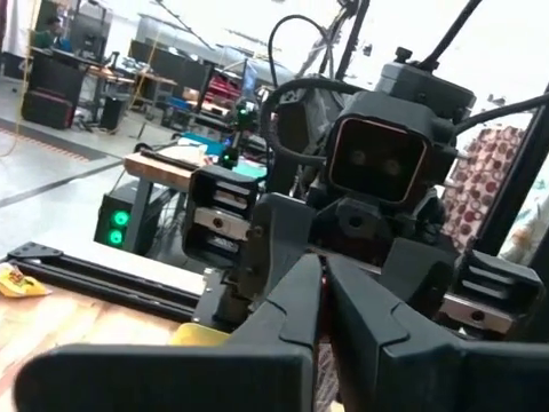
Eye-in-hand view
From where the camera stands, is the spot at (x=341, y=120) or the spot at (x=493, y=133) closer?
the spot at (x=341, y=120)
From where the camera stands, is the spot at (x=381, y=300) or the spot at (x=492, y=24) closer?
the spot at (x=381, y=300)
From where the camera stands, is the spot at (x=28, y=117) or the spot at (x=69, y=295) closer?
the spot at (x=69, y=295)
